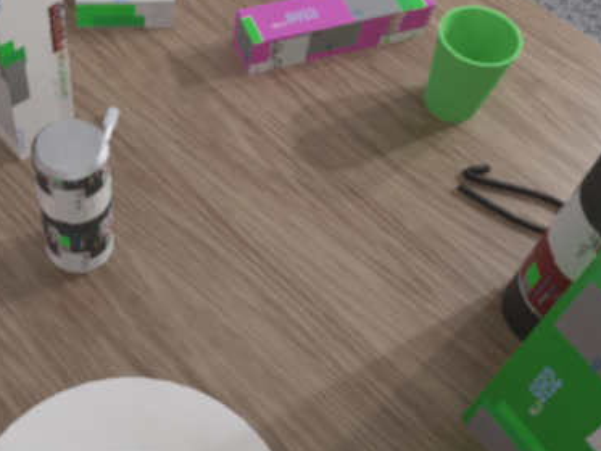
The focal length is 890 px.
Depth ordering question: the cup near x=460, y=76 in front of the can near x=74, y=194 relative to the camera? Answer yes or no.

no

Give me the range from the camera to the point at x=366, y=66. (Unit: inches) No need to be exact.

34 inches

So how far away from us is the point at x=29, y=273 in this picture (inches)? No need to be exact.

27 inches

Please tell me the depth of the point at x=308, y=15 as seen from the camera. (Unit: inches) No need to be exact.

32 inches

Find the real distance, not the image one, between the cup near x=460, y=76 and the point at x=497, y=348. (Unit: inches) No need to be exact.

9 inches

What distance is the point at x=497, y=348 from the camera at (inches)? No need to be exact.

28 inches

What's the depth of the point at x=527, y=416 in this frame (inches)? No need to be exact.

24 inches

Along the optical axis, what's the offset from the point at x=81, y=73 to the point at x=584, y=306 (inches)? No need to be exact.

-11 inches

